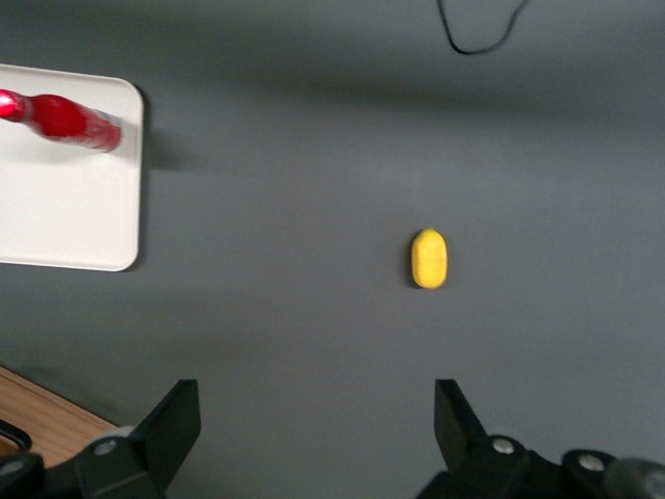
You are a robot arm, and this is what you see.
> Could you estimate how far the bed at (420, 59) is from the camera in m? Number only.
not found
> Please report the distance between the lens and the tray at (62, 208). Measure in m. Number only.
0.567
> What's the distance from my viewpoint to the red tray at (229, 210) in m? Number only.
can't see any red tray
> Is the spot at pixel (507, 295) more in the foreground than the spot at pixel (121, 44)? (Y/N)
N
